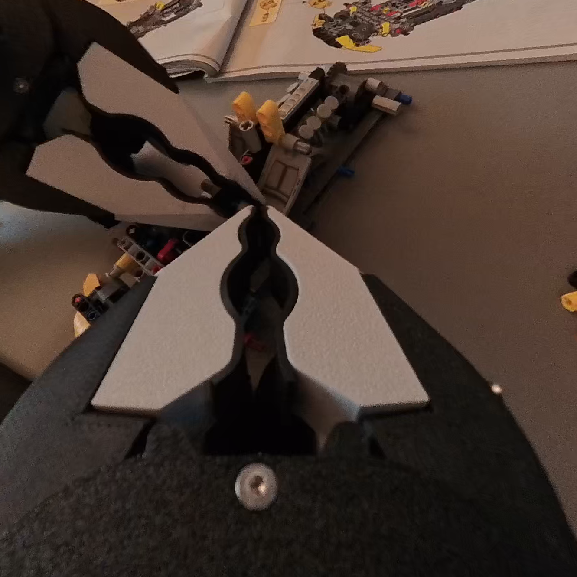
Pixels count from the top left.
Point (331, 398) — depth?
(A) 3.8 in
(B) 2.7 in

(B) 2.7 in

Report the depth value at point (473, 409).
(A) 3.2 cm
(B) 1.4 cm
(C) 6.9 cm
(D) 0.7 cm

(C) 6.9 cm

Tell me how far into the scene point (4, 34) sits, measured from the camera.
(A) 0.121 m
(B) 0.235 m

(A) 0.121 m

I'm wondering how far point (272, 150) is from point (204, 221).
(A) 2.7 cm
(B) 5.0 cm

(B) 5.0 cm

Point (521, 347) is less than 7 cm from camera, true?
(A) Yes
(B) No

(B) No

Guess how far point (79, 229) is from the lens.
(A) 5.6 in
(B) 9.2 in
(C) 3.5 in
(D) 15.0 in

(B) 9.2 in

